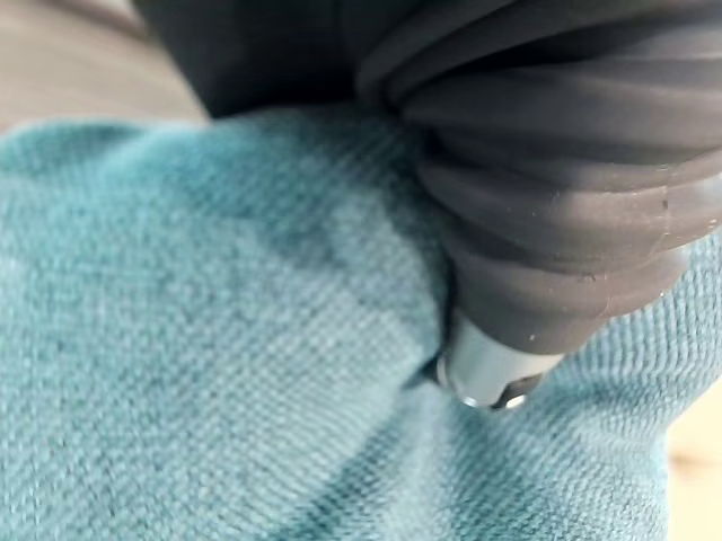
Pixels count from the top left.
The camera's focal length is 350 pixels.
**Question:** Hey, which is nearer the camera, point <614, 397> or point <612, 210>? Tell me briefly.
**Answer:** Point <612, 210> is in front.

